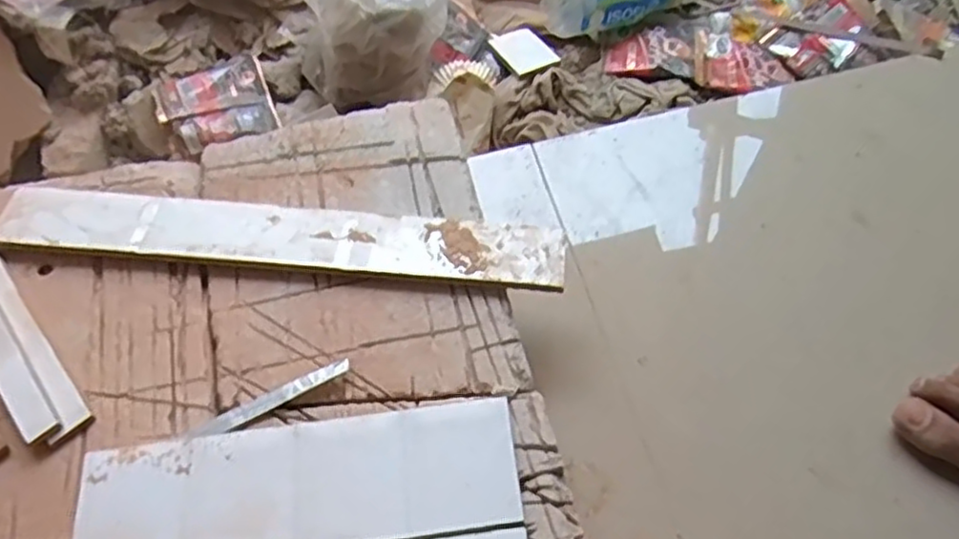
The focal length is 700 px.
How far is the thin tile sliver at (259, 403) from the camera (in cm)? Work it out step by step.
Endpoints: (186, 437), (349, 360)
Physical size ≈ 11.2 cm
Size in pixels = √((349 - 186)² + (437 - 360)²) = 180 px
Distance from the camera = focal length · physical size / size in pixels = 700 · 11.2 / 180 = 43.6 cm
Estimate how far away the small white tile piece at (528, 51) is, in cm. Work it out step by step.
Endpoints: (488, 39), (560, 60)
Physical size ≈ 7.9 cm
Size in pixels = √((560 - 488)² + (60 - 39)²) = 75 px
Distance from the camera = focal length · physical size / size in pixels = 700 · 7.9 / 75 = 73.7 cm
